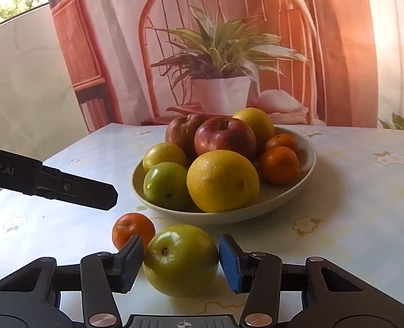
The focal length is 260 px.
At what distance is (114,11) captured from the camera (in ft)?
1.821

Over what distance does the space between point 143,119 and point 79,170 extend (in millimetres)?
334

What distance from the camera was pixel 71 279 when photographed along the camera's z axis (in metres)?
0.080

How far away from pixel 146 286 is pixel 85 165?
30.2 cm

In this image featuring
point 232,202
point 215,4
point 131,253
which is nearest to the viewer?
point 131,253

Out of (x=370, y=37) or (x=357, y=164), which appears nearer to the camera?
(x=357, y=164)

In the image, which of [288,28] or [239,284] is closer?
[239,284]

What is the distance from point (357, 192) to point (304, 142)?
0.082m

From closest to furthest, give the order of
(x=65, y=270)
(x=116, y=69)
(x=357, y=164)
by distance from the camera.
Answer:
(x=65, y=270) → (x=357, y=164) → (x=116, y=69)

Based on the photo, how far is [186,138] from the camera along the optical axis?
11.46 inches

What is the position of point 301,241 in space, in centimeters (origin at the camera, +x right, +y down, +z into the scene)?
(7.5, 5.7, 18.2)

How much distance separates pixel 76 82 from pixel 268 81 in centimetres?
58.0

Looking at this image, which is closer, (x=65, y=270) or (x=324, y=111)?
(x=65, y=270)

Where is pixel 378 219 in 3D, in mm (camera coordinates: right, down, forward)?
(148, 43, 180)

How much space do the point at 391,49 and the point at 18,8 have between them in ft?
23.713

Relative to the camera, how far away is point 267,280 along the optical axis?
77mm

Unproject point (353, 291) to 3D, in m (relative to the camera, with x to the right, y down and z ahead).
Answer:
(0.048, 0.038, 0.065)

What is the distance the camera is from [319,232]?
187 mm

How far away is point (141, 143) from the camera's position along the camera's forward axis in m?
0.448

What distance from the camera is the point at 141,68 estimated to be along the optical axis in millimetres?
620

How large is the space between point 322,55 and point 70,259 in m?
0.493

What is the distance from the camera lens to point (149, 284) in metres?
0.173

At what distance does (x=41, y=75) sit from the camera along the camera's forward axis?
2.816ft
